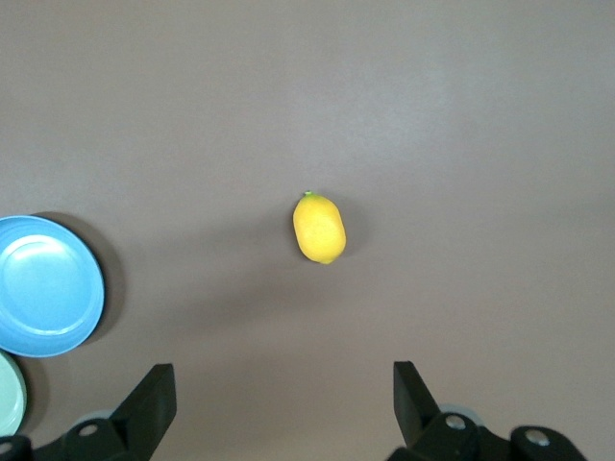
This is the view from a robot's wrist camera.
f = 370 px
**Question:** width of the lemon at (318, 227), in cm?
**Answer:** 5.9 cm, roughly.

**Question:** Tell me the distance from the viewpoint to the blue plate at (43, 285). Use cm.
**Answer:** The depth is 51.1 cm.

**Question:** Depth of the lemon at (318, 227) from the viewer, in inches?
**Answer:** Depth: 17.3 in.

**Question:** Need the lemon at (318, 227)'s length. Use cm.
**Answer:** Probably 9.3 cm.

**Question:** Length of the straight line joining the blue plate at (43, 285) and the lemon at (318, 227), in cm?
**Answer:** Around 39.5 cm.

